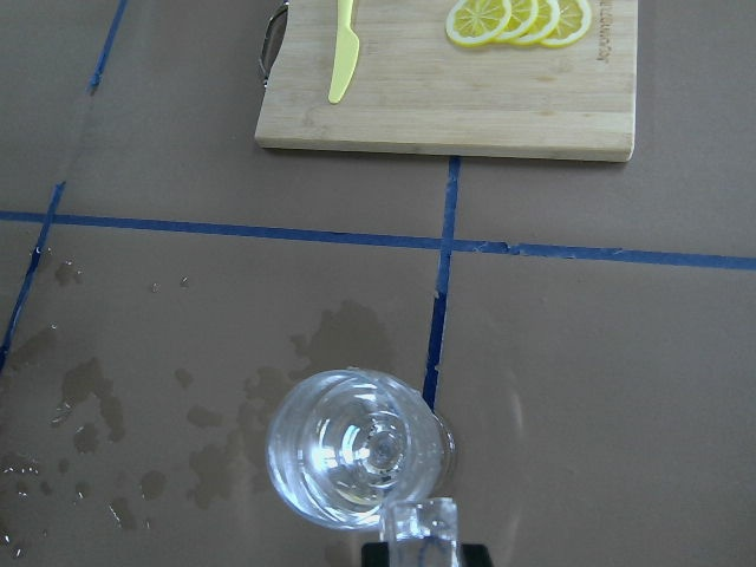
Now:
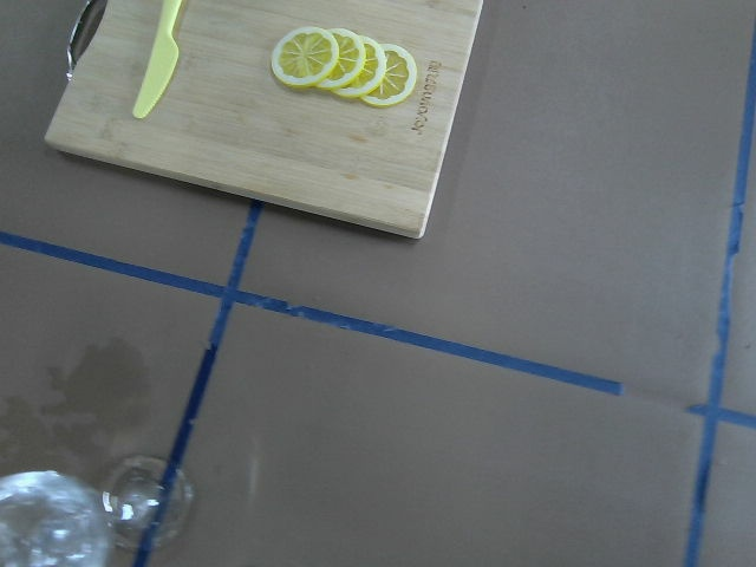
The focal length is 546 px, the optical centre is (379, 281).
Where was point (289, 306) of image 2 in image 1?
[509, 246]
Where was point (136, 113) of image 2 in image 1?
[331, 99]
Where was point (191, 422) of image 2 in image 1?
[437, 368]
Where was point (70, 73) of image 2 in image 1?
[266, 80]
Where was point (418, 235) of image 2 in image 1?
[628, 156]
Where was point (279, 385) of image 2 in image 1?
[515, 322]
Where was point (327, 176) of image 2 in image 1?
[523, 118]
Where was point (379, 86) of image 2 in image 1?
[556, 28]
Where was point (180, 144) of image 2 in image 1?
[376, 118]
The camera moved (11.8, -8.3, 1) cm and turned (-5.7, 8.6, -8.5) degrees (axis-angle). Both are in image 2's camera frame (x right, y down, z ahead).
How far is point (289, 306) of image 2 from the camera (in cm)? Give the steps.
In image 1: (509, 246)
Lens distortion: small
With the camera's turn undone = (509, 246) rotated by (5.7, -8.6, 8.5) degrees = (433, 206)
Shift in x = 433 - 289 = 144 px
Pixels from centre = 433 - 379 = 54 px
Depth = (focal length × move right - pixels from centre × move ahead) / shift = (546 × 11.8 - 54 × 1) / 144 = (6442.8 - 54) / 144 = 6388.8 / 144 = 44.4 cm
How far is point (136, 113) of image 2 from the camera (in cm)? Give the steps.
In image 1: (331, 99)
Lens distortion: small
With the camera's turn undone = (331, 99) rotated by (5.7, -8.6, 8.5) degrees = (277, 20)
Shift in x = 277 - 136 = 141 px
Pixels from centre = 277 - 379 = -102 px
Depth = (focal length × move right - pixels from centre × move ahead) / shift = (546 × 11.8 - (-102) × 1) / 141 = (6442.8 - (-102)) / 141 = 6544.8 / 141 = 46.4 cm
